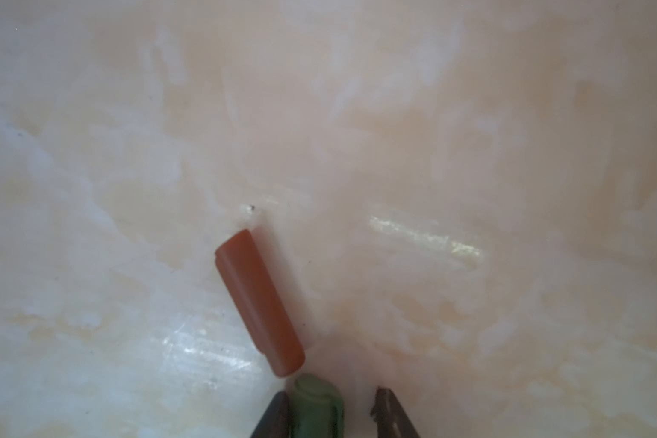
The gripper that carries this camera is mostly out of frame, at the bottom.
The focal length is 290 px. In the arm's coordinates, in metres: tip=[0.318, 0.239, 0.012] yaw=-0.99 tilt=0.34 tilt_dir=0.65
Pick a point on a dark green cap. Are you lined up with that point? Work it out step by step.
Dark green cap: pixel (314, 433)
Going straight down, the gripper lands at: (331, 409)
Gap right in the picture ≈ -0.005 m
Gap up in the picture ≈ -0.004 m
Picture right, in the arm's axes = (cos(yaw), sin(yaw)) = (cos(-0.99), sin(-0.99)) = (0.549, -0.836)
Picture up, in the arm's axes = (-sin(yaw), cos(yaw)) = (0.836, 0.549)
Move = gap right × picture right + gap up × picture up = -0.005 × (0.549, -0.836) + (-0.004) × (0.836, 0.549) = (-0.006, 0.002) m
Goal = tip + move = (0.318, 0.239) + (-0.006, 0.002) = (0.312, 0.241) m
Distance to move = √((-0.006)² + 0.002²) = 0.006 m
Lined up (within 0.02 m)? 0.006 < 0.02, so yes
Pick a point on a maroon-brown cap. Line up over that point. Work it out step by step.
Maroon-brown cap: pixel (258, 305)
Going straight down, the gripper lands at: (331, 409)
Gap right in the picture ≈ -0.022 m
Gap up in the picture ≈ 0.034 m
Picture right, in the arm's axes = (cos(yaw), sin(yaw)) = (cos(-0.99), sin(-0.99)) = (0.549, -0.836)
Picture up, in the arm's axes = (-sin(yaw), cos(yaw)) = (0.836, 0.549)
Move = gap right × picture right + gap up × picture up = -0.022 × (0.549, -0.836) + 0.034 × (0.836, 0.549) = (0.016, 0.037) m
Goal = tip + move = (0.318, 0.239) + (0.016, 0.037) = (0.334, 0.276) m
Distance to move = √(0.016² + 0.037²) = 0.040 m
Lined up to begin with (within 0.02 m)? 0.040 ≥ 0.02, so no
